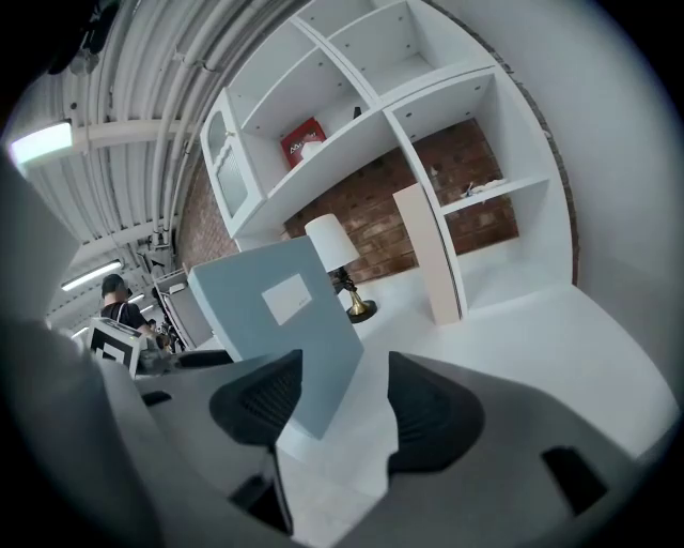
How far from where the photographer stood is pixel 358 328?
52.1 centimetres

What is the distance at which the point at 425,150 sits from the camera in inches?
18.32

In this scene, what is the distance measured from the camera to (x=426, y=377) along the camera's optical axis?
5.6cm

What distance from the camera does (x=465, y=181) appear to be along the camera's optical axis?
17.63 inches

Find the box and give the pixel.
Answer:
(271, 322)

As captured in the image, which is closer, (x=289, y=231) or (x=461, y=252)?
(x=461, y=252)

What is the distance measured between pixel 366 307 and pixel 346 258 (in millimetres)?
202

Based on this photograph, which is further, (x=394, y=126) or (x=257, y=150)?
(x=257, y=150)

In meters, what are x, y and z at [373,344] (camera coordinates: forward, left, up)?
(0.408, -0.075, -0.188)

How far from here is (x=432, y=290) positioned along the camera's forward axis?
33.4 centimetres

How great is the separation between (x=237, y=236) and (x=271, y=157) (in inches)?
13.92

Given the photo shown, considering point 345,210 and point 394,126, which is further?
point 345,210

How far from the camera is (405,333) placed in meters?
0.390

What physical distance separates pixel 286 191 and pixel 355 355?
1.711 feet

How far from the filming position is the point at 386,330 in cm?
44.2

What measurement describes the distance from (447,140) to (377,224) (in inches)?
16.47

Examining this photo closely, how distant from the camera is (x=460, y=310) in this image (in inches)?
12.98

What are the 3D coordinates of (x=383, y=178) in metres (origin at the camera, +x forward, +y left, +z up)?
(0.571, -0.148, 0.374)
